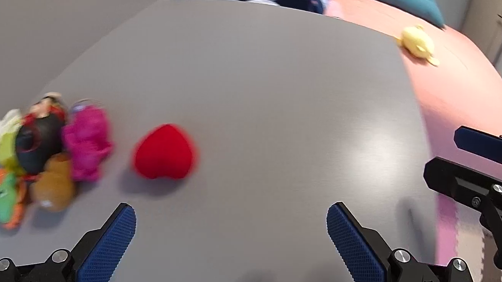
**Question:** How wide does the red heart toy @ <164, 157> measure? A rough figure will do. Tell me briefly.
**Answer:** The red heart toy @ <164, 157> is approximately 2 inches in width.

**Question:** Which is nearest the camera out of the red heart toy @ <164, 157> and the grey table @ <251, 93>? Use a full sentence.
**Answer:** Comparing how far the red heart toy @ <164, 157> and the grey table @ <251, 93> are from the camera, the nearer is the red heart toy.

